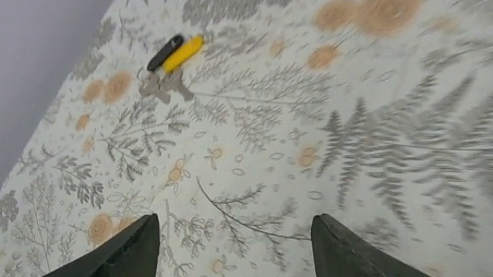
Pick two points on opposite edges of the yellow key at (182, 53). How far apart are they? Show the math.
Physical span ≈ 4.7 cm
Opposite edges: (164, 68), (202, 38)
Span in pixels = sqrt((202 - 164)^2 + (68 - 38)^2) = 48 px
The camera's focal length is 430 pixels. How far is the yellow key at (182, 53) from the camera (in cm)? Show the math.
Depth = focal length * physical span / span in pixels = 430 * 4.7 / 48 = 42.1 cm
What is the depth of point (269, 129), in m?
0.316
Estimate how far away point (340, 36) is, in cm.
31.4
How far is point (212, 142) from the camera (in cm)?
34.3
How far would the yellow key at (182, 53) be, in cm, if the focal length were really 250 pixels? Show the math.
Depth = focal length * physical span / span in pixels = 250 * 4.7 / 48 = 24.5 cm
